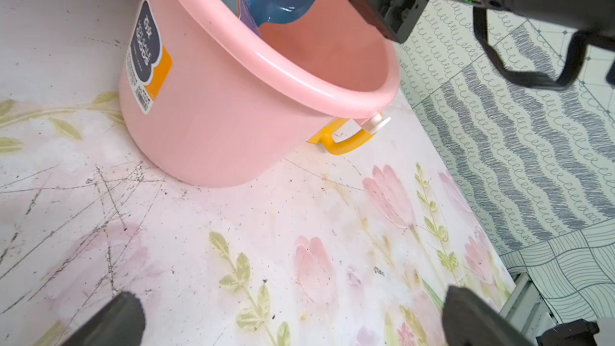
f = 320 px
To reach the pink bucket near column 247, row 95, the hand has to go left.
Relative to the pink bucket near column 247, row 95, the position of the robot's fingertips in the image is lower.
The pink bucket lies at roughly 20 cm from the camera.
